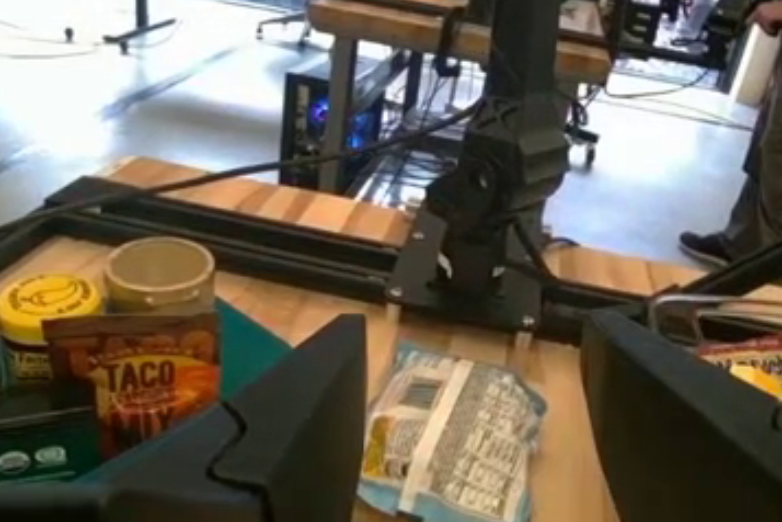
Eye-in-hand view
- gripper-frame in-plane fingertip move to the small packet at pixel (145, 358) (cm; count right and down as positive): [-15, 13]
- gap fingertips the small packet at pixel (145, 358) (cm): 29
